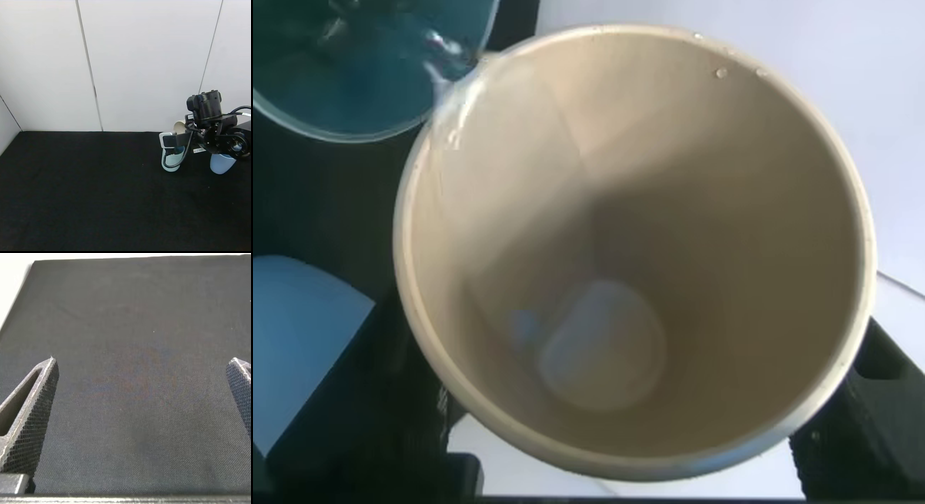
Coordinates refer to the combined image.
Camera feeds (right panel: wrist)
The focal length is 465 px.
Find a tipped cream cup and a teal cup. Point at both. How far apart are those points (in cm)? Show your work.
Tipped cream cup: at (631, 248), depth ≈ 13.6 cm
Teal cup: at (338, 62), depth ≈ 12.7 cm
Difference in the image plane ≈ 9.7 cm
Depth difference = 13.6 − 12.7 = 0.9 cm
Straight-line distance = √(difference in the image plane² + depth difference²) = √(9.7² + 0.9²) = 9.7 cm
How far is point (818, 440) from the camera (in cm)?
8.0
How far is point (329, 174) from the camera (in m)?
0.225
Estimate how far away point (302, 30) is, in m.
0.135
